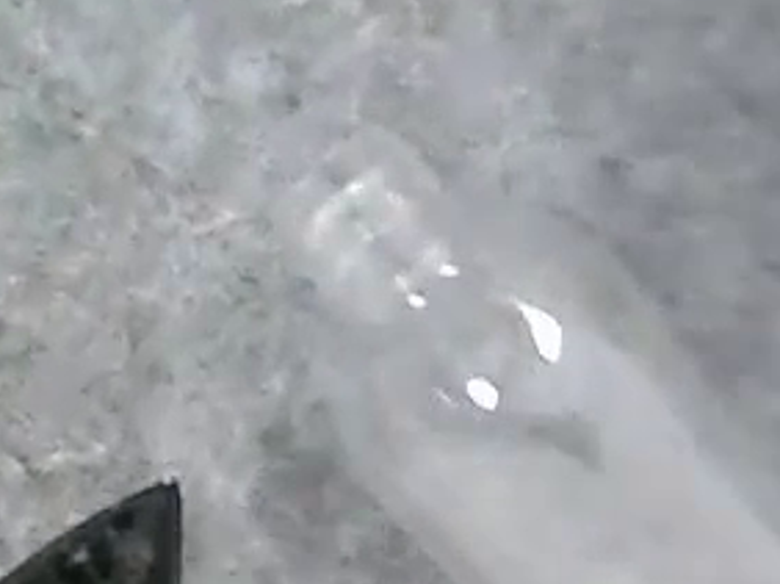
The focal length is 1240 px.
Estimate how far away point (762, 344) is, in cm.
18.3
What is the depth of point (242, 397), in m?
0.17
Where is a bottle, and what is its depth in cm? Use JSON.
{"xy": [507, 388], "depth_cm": 17.8}
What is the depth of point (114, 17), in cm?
15.1
